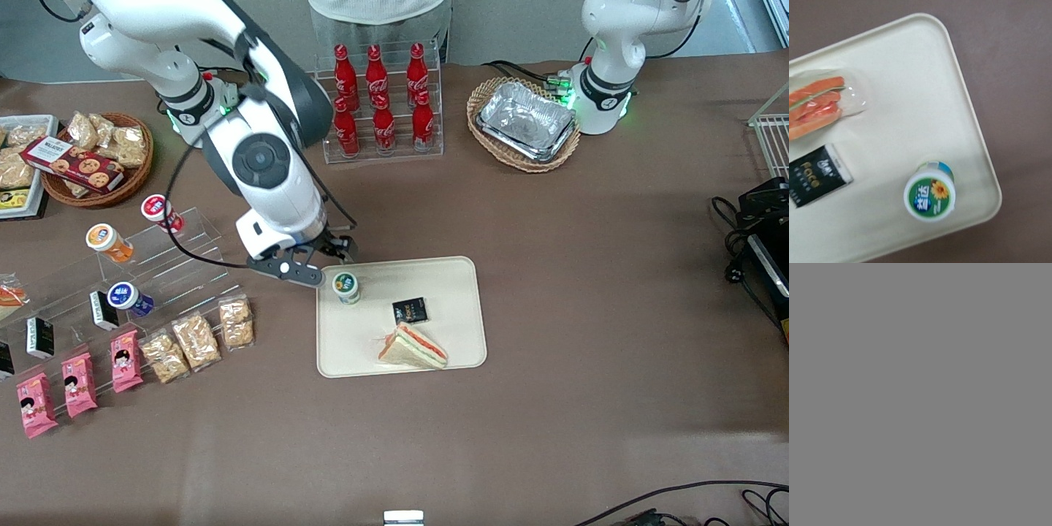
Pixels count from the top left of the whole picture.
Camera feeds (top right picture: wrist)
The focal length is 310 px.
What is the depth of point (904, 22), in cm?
35.9
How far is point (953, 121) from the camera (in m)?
0.388
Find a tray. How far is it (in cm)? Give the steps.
Pixel: (796, 244)
Endpoints: (801, 57), (869, 259)
Size in the image = sqrt((869 - 801)^2 + (259 - 57)^2) = 213 px
Actual size: about 27.0 cm
Depth = focal length * actual size / size in the image = 310 * 27.0 / 213 = 39.3 cm
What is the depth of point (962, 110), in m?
0.385
